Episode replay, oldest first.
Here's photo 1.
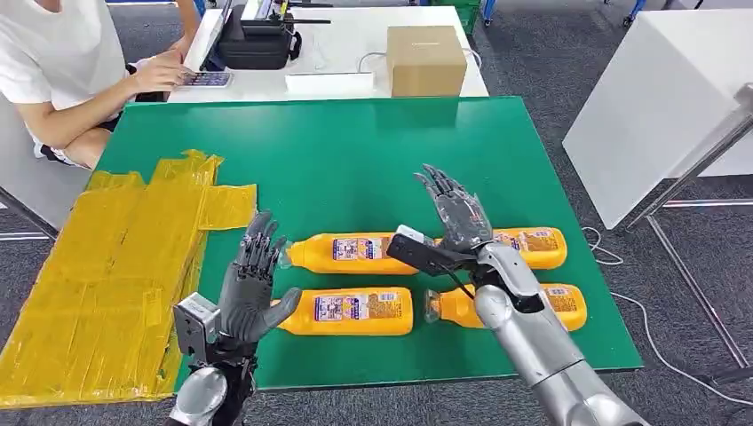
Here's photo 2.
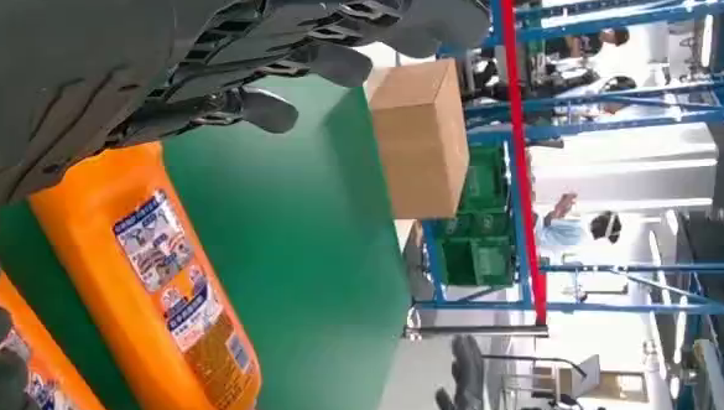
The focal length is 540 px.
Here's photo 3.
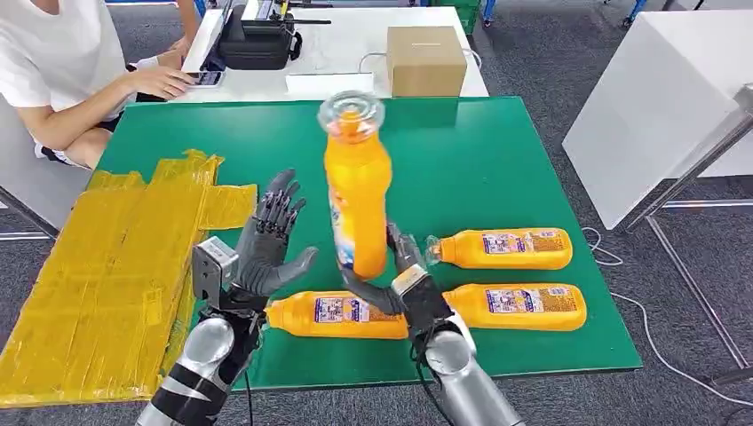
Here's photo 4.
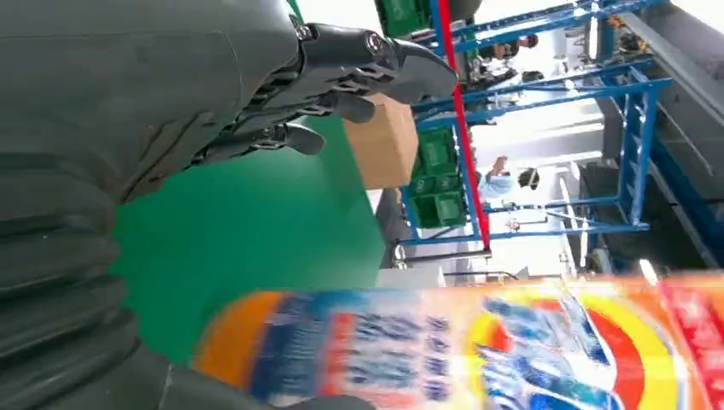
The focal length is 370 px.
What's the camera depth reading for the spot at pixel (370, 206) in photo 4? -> 80.3 cm
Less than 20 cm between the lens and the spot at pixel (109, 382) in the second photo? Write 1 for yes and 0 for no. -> 0
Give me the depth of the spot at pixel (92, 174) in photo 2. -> 29.2 cm
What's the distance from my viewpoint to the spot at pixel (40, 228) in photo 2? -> 30.4 cm
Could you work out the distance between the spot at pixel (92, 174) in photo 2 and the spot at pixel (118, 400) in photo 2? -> 15.5 cm
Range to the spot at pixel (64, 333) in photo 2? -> 31.5 cm
